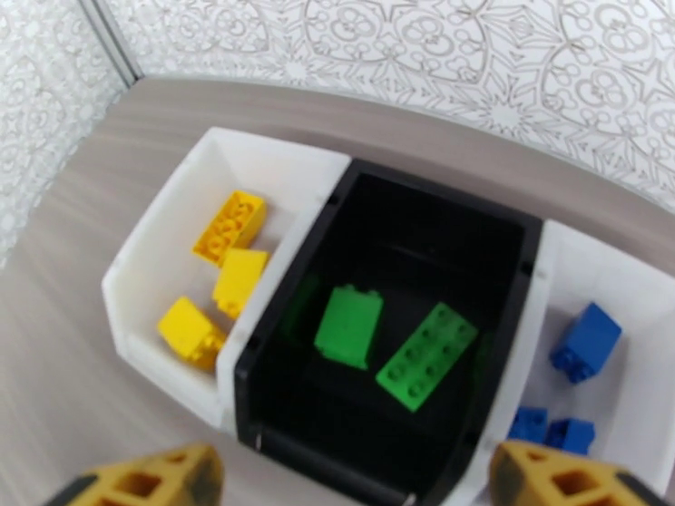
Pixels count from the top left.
TCP approach distance the blue lego at x=581, y=355 - 98 mm
closest to fingertips between the green lego at x=429, y=353 and the white plastic bin at x=154, y=268 - The green lego
sideways alignment to the blue lego at x=581, y=355 - 134 mm to the right
